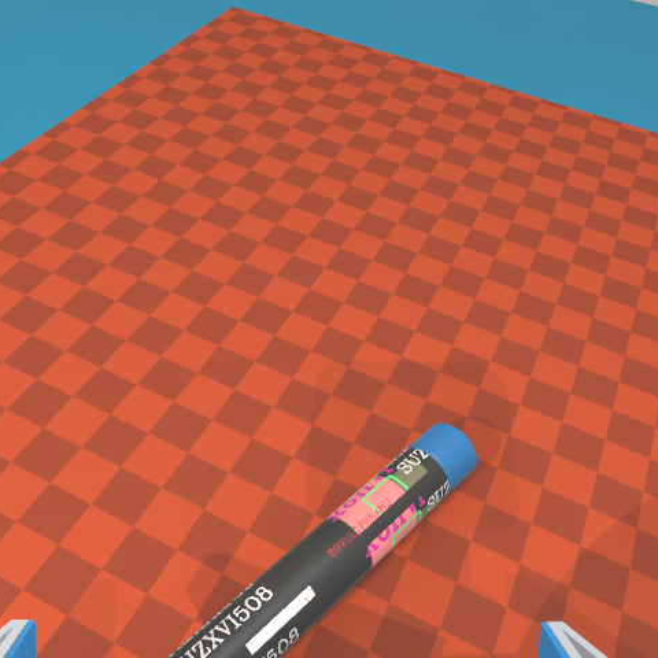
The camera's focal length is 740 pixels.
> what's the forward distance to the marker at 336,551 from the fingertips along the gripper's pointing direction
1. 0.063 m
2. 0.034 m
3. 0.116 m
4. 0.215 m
2.
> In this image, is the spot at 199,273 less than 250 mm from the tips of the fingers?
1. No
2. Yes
2.
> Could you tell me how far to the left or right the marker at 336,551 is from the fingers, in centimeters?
Right: 1.1 cm
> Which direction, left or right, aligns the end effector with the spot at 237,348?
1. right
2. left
2.
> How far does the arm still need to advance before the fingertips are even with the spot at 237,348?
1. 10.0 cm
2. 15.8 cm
1.
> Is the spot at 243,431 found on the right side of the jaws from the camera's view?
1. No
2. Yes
1.
